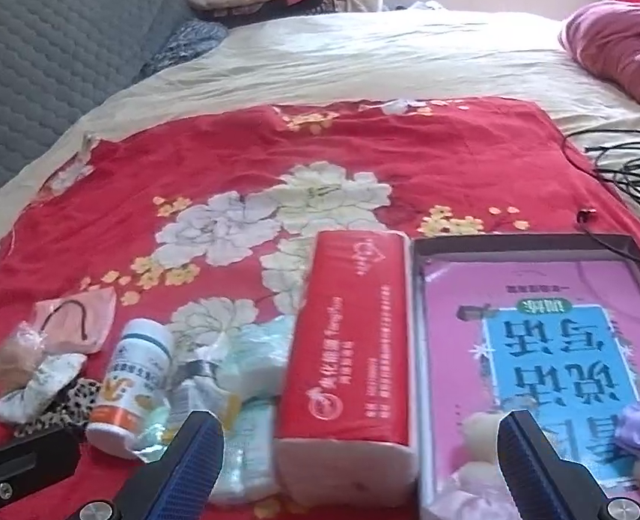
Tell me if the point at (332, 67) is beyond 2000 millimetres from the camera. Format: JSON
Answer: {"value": false}
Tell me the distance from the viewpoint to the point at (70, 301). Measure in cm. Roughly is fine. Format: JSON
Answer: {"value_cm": 44}
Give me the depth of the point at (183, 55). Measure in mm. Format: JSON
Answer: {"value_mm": 1370}
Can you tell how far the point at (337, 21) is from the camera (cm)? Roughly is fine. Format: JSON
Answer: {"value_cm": 158}
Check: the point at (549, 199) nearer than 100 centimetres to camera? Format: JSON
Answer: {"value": true}
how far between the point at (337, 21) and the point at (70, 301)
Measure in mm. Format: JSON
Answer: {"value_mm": 1509}
